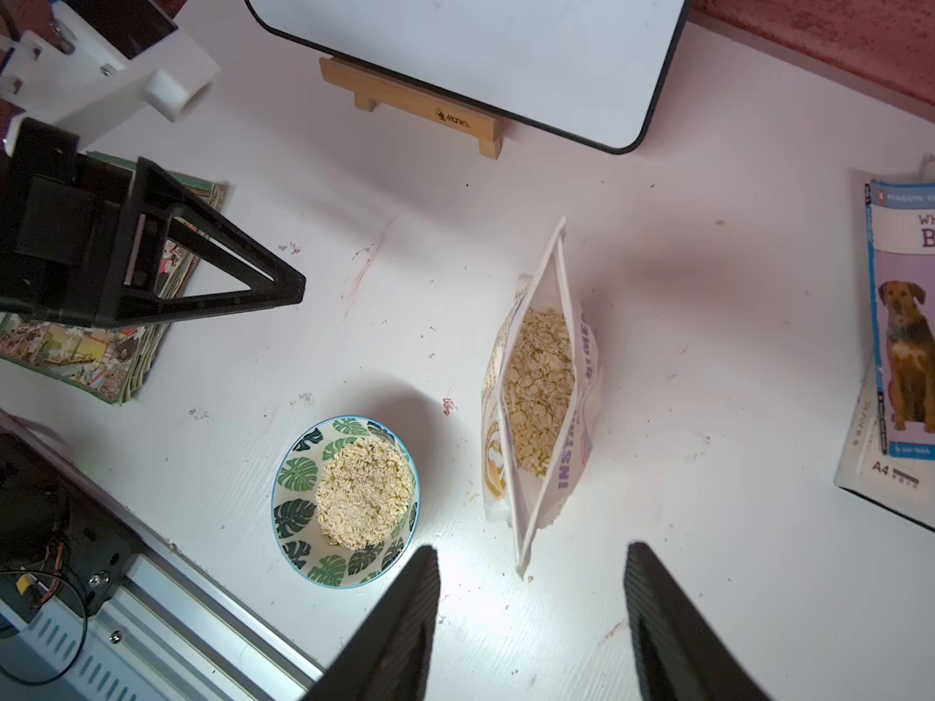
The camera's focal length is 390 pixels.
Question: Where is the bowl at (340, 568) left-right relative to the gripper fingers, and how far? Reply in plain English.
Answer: 5.9 inches left.

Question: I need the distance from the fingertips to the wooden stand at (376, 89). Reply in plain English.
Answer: I estimate 16.9 inches.

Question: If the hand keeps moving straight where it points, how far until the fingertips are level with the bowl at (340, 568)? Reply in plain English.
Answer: 5.6 inches ahead.

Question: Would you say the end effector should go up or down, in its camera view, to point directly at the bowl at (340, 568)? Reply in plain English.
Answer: Down from the camera's view.

